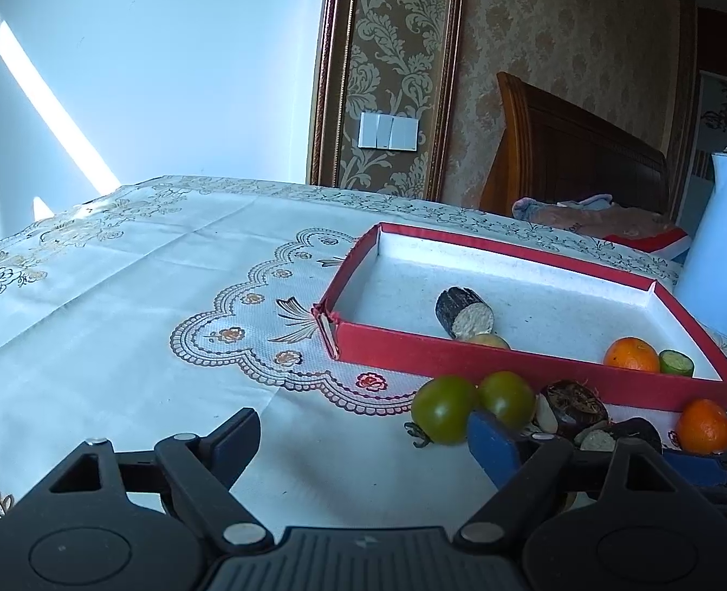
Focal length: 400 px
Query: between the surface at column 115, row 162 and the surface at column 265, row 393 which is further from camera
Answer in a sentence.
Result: Measured from the camera, the farther of the surface at column 115, row 162 and the surface at column 265, row 393 is the surface at column 115, row 162.
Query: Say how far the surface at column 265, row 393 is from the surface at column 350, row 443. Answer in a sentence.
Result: Measured point to point, the surface at column 265, row 393 and the surface at column 350, row 443 are 5.5 centimetres apart.
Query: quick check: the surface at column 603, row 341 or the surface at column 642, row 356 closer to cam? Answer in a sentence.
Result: Between the surface at column 603, row 341 and the surface at column 642, row 356, the one that comes first in depth is the surface at column 642, row 356.
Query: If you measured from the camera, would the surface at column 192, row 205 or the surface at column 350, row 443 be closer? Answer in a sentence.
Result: In the depth comparison of the surface at column 192, row 205 and the surface at column 350, row 443, the closer one is the surface at column 350, row 443.
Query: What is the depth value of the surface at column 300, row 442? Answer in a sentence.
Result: From the viewpoint of this photo, the surface at column 300, row 442 is 18.3 centimetres away.
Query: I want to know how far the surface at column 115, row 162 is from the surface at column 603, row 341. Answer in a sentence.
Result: The direct distance between the surface at column 115, row 162 and the surface at column 603, row 341 works out to 92.4 centimetres.
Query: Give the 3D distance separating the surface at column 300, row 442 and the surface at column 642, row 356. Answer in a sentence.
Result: A straight line from the surface at column 300, row 442 to the surface at column 642, row 356 would be 22.1 centimetres long.
